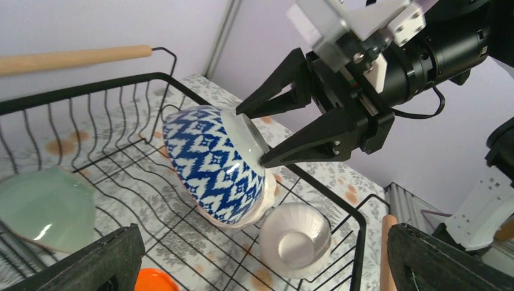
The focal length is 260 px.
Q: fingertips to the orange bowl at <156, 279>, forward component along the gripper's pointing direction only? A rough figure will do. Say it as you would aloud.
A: Twelve centimetres.
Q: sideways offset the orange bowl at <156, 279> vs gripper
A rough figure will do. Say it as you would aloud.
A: Left by eleven centimetres.
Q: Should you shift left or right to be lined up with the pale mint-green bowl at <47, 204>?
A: Left.
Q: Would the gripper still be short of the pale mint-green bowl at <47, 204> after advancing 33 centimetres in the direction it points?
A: Nope.
